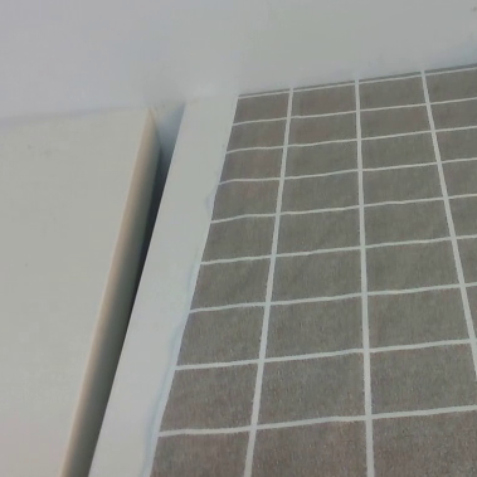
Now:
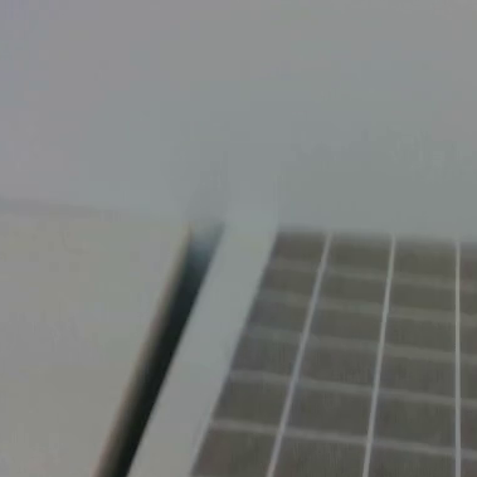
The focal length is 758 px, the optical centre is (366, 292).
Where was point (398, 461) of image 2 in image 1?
[392, 253]
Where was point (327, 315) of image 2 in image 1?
[300, 155]
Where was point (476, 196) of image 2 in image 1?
[427, 10]
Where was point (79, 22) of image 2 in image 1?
out of view
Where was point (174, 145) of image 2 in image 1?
[110, 27]
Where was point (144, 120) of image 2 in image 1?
[72, 5]
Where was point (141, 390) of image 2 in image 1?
[128, 257]
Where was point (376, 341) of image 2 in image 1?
[354, 165]
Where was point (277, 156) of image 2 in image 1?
[215, 13]
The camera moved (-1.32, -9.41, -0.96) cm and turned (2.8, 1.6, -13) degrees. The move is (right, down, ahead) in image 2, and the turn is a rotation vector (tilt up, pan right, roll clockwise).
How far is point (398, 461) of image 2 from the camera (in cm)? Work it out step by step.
Same point in image 1: (392, 253)
Lens distortion: small
Without the rotation = (392, 253) rotated by (-2.8, -1.6, 13) degrees = (375, 294)
Shift in y = 294 - 461 = -167 px
Pixels from centre = 294 - 292 = 2 px
Depth = (focal length · move down - pixels from centre · move ahead) / shift = (758 · (-9.41) - 2 · (-0.96)) / (-167) = (-7132.78 - (-1.92)) / (-167) = -7130.86 / (-167) = 42.7 cm
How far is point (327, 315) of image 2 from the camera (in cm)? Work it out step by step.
Same point in image 1: (300, 155)
Lens distortion: small
Without the rotation = (300, 155) rotated by (-2.8, -1.6, 13) degrees = (308, 179)
Shift in y = 179 - 315 = -136 px
Pixels from centre = 179 - 292 = -113 px
Depth = (focal length · move down - pixels from centre · move ahead) / shift = (758 · (-9.41) - (-113) · (-0.96)) / (-136) = (-7132.78 - 108.48) / (-136) = -7241.26 / (-136) = 53.2 cm
